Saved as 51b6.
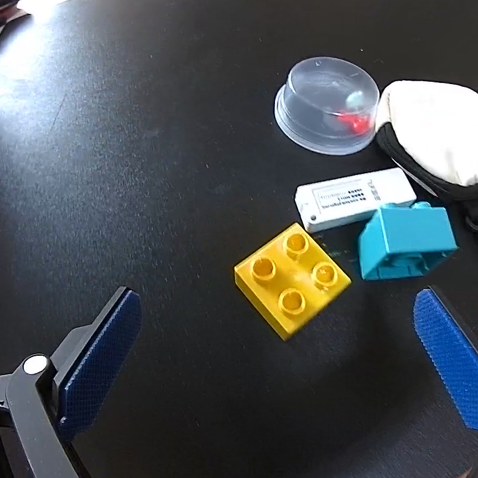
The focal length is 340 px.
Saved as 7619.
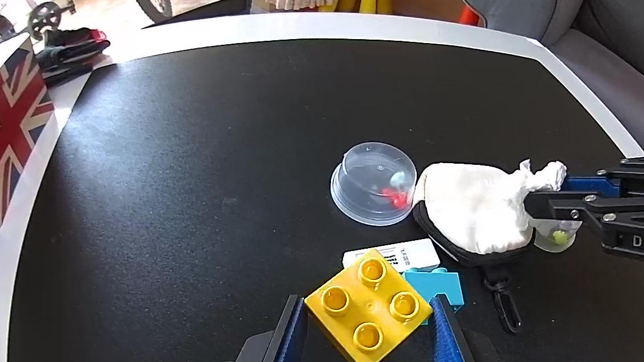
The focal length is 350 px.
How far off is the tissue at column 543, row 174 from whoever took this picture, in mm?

about 212 mm

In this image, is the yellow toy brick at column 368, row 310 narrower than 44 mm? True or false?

true

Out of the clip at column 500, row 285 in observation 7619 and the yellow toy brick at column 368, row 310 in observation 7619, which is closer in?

the yellow toy brick

